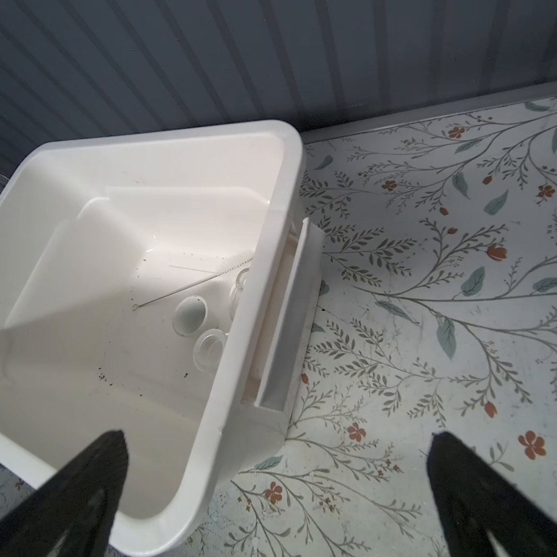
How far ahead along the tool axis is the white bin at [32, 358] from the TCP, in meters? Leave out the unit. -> 0.191
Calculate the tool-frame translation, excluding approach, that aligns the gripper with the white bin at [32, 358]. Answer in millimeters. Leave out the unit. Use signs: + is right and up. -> -250, -134
